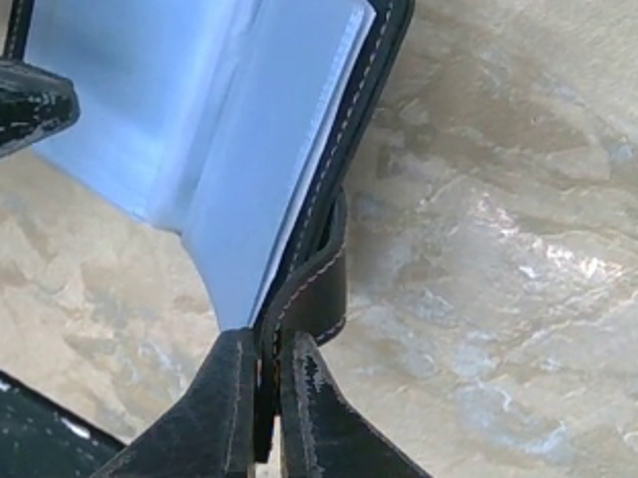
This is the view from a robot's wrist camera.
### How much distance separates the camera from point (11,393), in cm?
31 cm.

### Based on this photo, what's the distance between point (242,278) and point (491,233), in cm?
7 cm.

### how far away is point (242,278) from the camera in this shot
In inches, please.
8 in.

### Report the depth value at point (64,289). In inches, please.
11 in.

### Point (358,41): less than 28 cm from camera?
Yes.

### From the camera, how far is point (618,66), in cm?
19 cm.

